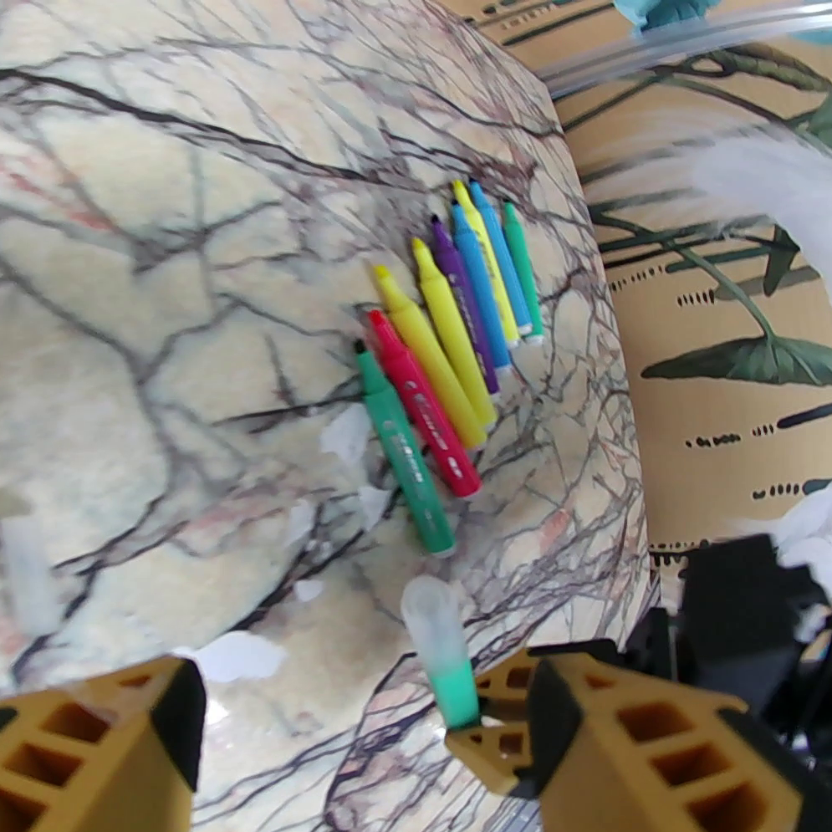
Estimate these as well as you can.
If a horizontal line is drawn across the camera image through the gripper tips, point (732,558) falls above it.
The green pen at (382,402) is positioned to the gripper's right.
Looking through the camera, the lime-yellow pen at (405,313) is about 0.288 metres away.
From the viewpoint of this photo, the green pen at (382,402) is 0.265 metres away.
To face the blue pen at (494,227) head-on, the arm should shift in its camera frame up.
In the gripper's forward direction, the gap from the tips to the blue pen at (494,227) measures 0.333 metres.
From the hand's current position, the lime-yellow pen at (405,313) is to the right.
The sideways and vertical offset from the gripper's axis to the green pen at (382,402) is 0.019 metres to the right and 0.035 metres down.
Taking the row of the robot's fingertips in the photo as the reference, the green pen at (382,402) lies above it.
